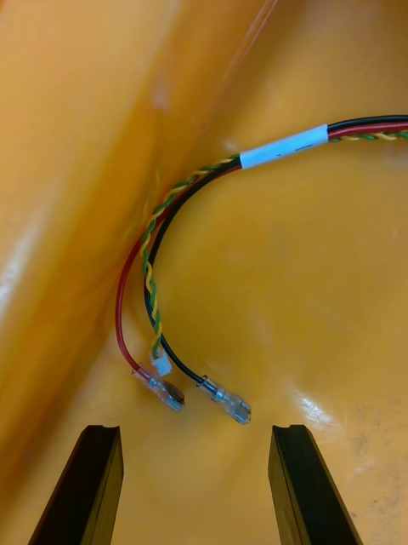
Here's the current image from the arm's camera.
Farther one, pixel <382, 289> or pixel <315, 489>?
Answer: Pixel <382, 289>
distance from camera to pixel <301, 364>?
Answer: 4.7 inches
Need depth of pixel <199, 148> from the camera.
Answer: 3.8 inches
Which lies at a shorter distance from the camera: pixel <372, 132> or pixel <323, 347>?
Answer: Pixel <372, 132>
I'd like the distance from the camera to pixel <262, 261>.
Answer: 4.2 inches
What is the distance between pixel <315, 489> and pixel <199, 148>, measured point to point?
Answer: 3.6 inches
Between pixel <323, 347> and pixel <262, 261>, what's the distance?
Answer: 1.5 inches
